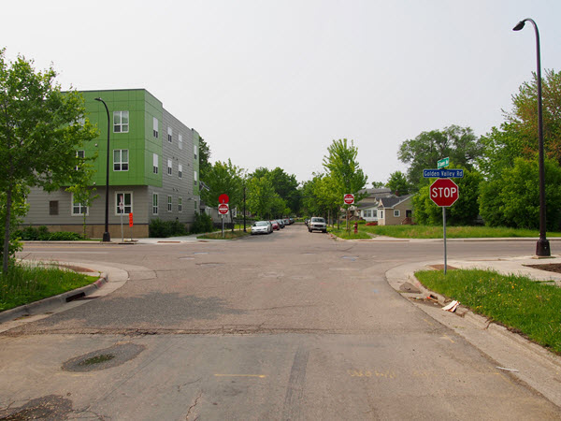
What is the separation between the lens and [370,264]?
583 inches

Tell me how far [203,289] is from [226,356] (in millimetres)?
4943

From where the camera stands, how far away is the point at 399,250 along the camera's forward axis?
20281mm

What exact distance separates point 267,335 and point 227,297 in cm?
308

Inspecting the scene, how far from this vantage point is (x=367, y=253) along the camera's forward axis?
1895 centimetres

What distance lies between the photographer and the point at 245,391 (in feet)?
12.5

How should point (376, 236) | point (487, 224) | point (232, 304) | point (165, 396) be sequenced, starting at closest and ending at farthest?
point (165, 396) → point (232, 304) → point (376, 236) → point (487, 224)

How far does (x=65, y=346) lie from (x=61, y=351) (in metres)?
0.22

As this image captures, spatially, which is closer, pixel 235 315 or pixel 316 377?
pixel 316 377

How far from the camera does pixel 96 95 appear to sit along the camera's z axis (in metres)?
32.4

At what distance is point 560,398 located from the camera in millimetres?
3742

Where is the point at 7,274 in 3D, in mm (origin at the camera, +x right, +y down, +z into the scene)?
(-6074, 1427, 8727)

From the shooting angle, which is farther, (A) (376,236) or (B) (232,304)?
(A) (376,236)

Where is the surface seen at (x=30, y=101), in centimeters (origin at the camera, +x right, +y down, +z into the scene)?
(-542, -236, 848)

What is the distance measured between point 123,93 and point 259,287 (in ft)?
92.8

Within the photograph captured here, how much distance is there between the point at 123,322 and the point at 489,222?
132ft

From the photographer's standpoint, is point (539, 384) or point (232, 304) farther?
point (232, 304)

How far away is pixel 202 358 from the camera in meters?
4.76

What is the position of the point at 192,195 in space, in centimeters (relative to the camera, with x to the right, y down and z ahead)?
(-1020, -178, 4522)

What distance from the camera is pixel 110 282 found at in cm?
1101

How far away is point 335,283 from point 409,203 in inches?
2229

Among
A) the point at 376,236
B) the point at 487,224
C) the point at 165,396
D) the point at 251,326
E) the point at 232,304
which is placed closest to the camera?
the point at 165,396

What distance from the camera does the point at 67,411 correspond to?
3.43 metres
